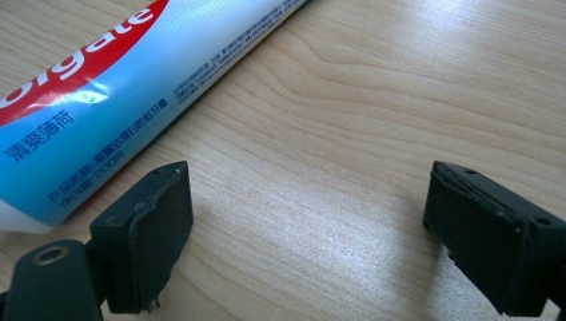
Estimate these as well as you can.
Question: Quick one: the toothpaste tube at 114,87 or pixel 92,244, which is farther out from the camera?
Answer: The toothpaste tube at 114,87.

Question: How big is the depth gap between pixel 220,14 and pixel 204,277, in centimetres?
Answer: Around 2.1 centimetres.

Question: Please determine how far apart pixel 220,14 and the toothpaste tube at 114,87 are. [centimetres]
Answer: Around 5.2 centimetres.

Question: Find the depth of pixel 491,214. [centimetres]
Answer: Around 6.1 centimetres.

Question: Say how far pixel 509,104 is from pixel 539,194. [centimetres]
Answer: Around 4.2 centimetres.

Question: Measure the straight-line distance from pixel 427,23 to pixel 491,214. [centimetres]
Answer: Around 12.9 centimetres.

